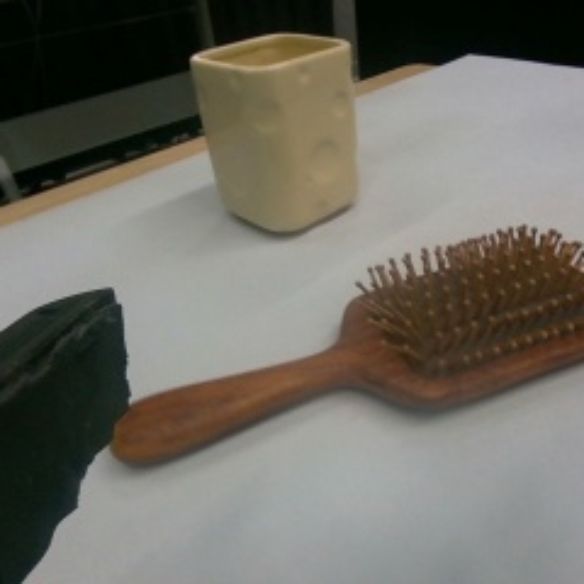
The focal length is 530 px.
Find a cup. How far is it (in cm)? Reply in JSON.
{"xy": [273, 88], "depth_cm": 30.1}
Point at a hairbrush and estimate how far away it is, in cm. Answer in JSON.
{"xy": [475, 315], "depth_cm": 23.9}
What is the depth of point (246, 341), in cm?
28.0
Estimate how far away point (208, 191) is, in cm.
43.6
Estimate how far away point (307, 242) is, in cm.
35.7
